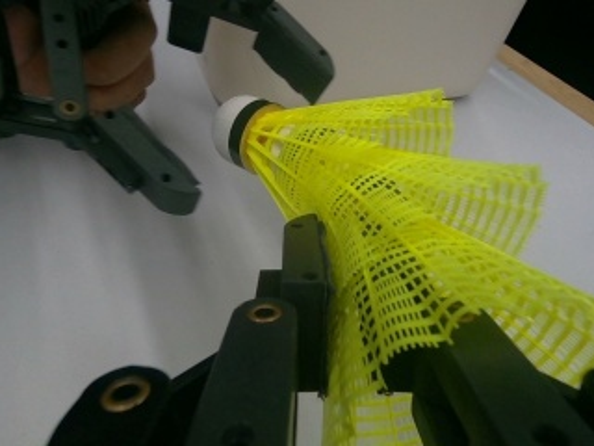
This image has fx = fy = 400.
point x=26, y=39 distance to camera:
5.9 inches
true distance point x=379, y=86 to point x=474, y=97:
4.6 inches
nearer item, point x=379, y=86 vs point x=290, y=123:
point x=290, y=123
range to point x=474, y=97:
14.5 inches
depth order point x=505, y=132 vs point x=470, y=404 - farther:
point x=505, y=132
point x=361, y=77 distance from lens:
11.7 inches
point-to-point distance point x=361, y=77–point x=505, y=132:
5.4 inches
